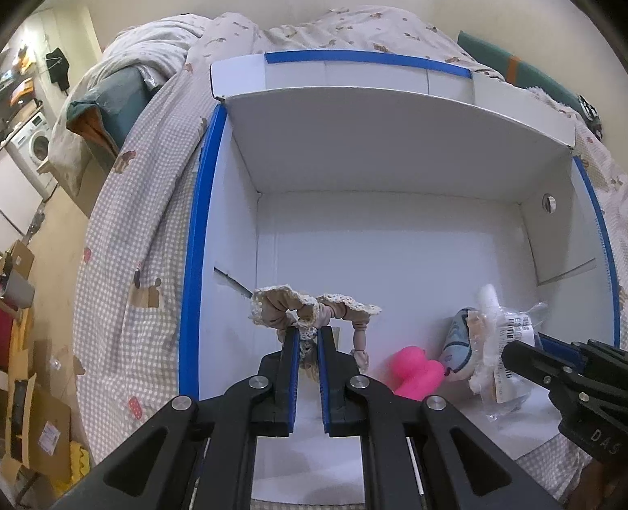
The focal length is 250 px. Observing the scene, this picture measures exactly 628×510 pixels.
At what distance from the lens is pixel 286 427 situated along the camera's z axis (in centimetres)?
6.3

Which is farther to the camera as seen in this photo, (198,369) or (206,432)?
(198,369)

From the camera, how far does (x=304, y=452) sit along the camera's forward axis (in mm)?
156

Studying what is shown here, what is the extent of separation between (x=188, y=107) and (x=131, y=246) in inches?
10.72

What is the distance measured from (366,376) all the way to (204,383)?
0.078 m

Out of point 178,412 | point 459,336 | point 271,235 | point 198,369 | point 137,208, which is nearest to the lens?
point 178,412

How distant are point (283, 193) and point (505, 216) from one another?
265 millimetres

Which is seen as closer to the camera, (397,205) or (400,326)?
(400,326)

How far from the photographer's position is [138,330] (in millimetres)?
214

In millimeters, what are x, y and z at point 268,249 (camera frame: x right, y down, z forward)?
(-43, -6, 234)

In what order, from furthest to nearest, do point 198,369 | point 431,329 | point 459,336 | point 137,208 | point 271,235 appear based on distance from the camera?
point 137,208 → point 271,235 → point 431,329 → point 459,336 → point 198,369

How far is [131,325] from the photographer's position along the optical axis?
215mm

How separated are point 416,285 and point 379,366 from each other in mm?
81

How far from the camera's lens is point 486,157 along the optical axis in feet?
0.595

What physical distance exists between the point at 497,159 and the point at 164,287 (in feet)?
1.215

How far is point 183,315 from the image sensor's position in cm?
9.9

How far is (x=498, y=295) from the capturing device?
21.0cm

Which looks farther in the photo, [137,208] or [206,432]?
[137,208]

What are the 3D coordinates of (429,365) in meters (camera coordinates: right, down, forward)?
(0.090, 0.083, 0.164)

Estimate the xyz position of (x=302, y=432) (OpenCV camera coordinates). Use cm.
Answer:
(-0.8, 14.4, 16.6)

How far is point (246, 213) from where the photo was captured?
0.201 meters

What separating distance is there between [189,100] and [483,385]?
0.568 meters

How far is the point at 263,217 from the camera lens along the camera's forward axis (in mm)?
245
